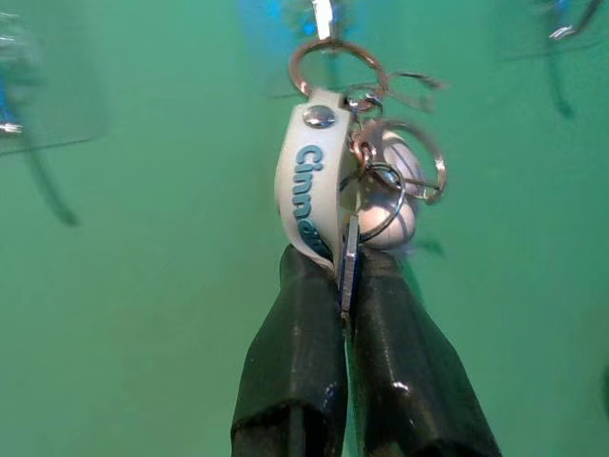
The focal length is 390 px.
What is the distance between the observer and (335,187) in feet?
0.274

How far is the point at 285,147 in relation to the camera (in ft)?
0.290

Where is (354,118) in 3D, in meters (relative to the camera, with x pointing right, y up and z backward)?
(0.011, 0.025, -0.091)

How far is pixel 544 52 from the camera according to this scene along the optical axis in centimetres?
19.6

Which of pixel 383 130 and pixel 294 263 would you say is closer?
pixel 294 263

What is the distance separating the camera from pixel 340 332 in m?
0.069

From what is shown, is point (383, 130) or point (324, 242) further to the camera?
point (383, 130)

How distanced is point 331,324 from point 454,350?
0.072 feet

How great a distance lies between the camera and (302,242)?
0.087 metres

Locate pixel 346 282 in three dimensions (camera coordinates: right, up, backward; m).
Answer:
(0.008, -0.011, -0.078)

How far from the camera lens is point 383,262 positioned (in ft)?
0.272

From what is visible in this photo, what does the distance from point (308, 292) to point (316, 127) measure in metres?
0.037

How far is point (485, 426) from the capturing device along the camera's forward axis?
6.1 centimetres

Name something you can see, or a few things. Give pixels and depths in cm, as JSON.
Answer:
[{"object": "keys", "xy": [357, 191], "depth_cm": 9.6}, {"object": "white strap", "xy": [302, 191], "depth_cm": 8.5}]

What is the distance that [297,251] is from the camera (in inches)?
3.52

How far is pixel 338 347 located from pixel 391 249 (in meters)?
0.043
